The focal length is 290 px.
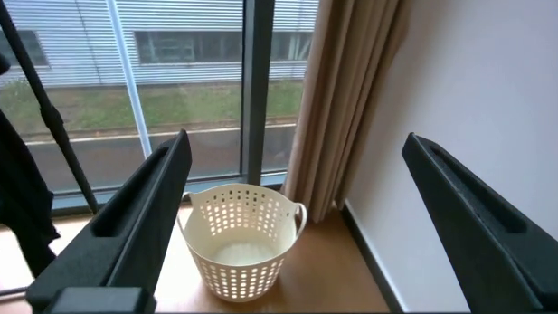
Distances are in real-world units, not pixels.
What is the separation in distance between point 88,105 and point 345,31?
1010 millimetres

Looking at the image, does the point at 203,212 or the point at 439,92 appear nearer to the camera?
the point at 439,92

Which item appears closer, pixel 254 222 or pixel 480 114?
pixel 480 114

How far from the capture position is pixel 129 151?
4.492 feet

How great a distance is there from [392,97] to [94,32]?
1.057 meters

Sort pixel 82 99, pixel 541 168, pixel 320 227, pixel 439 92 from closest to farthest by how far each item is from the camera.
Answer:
pixel 541 168
pixel 439 92
pixel 82 99
pixel 320 227

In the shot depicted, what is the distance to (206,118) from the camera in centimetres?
133.9

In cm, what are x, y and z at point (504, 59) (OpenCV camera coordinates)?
(51.2, -22.2, 66.2)

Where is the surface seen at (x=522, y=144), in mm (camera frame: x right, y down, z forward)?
(542, -28, 648)

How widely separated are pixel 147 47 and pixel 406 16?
88.0cm

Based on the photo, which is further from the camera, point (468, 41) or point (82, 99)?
point (82, 99)

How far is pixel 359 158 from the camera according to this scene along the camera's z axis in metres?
1.337

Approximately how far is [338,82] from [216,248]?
33.44 inches

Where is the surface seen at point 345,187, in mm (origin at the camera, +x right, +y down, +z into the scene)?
(341, 156, 1489)

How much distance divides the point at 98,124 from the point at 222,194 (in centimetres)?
60.3

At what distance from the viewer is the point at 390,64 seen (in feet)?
3.355

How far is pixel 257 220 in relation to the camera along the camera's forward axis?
1297 millimetres

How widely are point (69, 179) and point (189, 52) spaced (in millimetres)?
859

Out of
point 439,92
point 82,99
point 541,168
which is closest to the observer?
point 541,168

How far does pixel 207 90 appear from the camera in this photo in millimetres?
1237

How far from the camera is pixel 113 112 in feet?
3.948

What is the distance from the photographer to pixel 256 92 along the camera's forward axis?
3.607 feet

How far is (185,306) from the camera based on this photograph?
111.6 centimetres
